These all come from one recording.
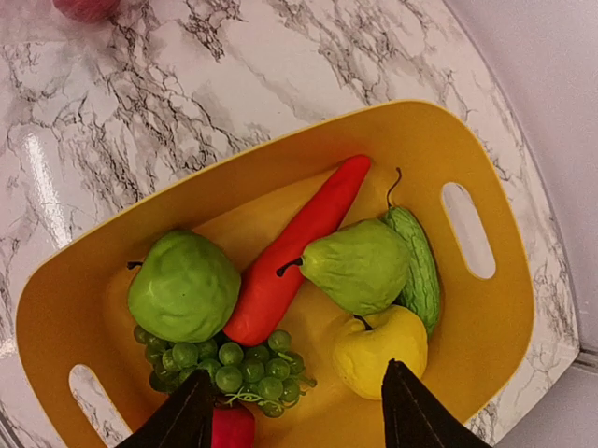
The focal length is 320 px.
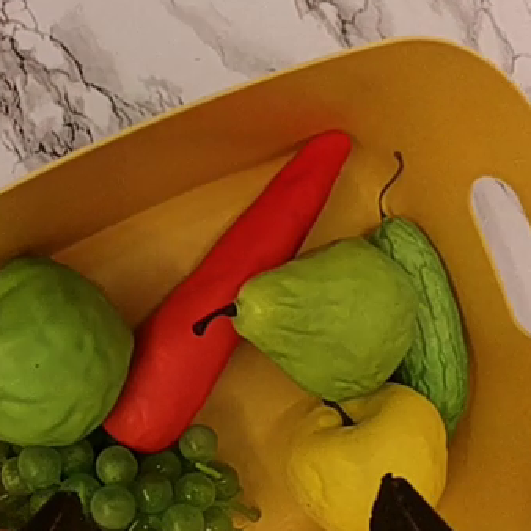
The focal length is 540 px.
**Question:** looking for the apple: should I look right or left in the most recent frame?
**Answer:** right

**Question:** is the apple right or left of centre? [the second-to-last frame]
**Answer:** right

